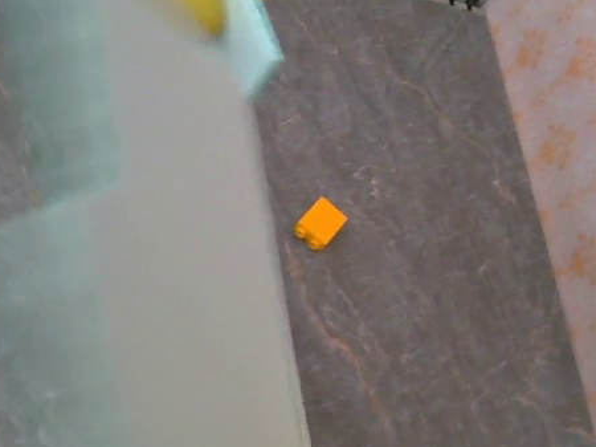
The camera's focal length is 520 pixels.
Width across the small orange block, please. In m, please. Just the number.
Answer: 0.044
How far from the camera would you say the small orange block is, in m? Just the number.
Answer: 0.463
